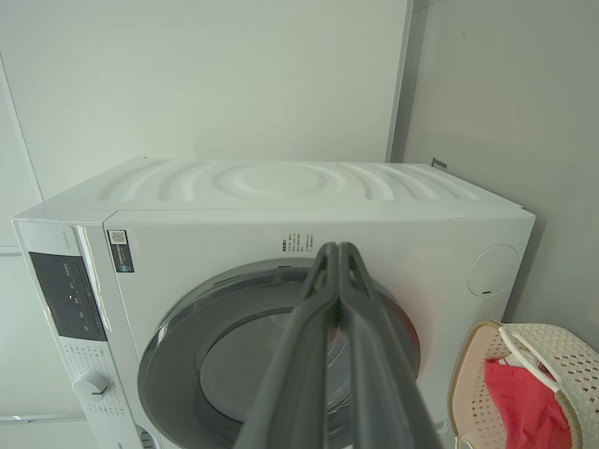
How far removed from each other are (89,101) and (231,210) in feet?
2.496

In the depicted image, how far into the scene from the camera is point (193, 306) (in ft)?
1.490

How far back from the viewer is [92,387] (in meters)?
0.558

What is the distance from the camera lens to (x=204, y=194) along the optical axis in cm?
56.0

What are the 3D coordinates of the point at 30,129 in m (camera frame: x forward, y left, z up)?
(0.950, 0.786, 0.278)

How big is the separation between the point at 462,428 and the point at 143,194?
73.1 centimetres

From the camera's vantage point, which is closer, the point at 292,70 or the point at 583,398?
the point at 583,398

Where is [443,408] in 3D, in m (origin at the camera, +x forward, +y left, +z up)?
(0.583, -0.303, -0.387)

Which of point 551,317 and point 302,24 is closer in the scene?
point 551,317

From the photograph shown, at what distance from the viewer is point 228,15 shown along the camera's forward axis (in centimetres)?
88.4

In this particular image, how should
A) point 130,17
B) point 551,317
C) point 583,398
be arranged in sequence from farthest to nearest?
point 130,17 > point 551,317 > point 583,398

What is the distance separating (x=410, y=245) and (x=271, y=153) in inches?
26.41

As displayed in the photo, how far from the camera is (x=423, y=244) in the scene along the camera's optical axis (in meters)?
0.457

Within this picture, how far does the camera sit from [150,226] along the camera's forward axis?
1.495 feet

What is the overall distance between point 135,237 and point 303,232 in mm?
244

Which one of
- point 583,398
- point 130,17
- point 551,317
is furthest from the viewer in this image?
point 130,17

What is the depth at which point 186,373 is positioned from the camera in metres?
0.494

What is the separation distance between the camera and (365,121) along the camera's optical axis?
0.988 m

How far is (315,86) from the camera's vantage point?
950 mm

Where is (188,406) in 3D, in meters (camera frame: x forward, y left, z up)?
(0.515, 0.194, -0.315)

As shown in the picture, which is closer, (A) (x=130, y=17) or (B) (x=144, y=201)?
(B) (x=144, y=201)

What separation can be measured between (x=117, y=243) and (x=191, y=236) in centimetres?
10.8

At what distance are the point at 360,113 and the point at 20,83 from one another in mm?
973
